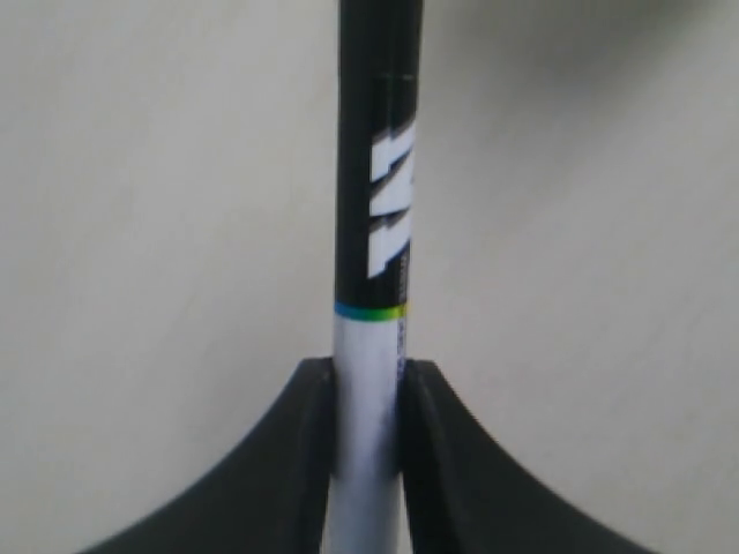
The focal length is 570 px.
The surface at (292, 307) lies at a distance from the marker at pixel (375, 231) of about 9.4 centimeters.
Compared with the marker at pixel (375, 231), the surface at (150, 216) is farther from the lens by 10.9 centimeters.
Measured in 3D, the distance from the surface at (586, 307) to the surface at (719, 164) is 4.6 centimeters.
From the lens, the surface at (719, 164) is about 13.7 centimeters away.
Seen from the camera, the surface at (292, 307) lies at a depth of 18.2 centimeters.
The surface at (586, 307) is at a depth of 14.9 centimeters.
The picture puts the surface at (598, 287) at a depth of 14.8 centimeters.
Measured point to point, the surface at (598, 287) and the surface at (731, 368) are 3.4 centimeters apart.
